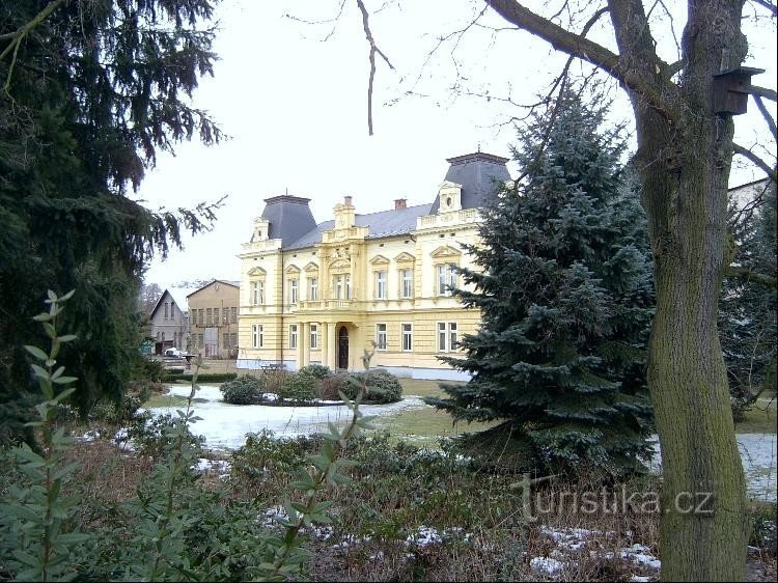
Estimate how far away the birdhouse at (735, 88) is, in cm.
342.8
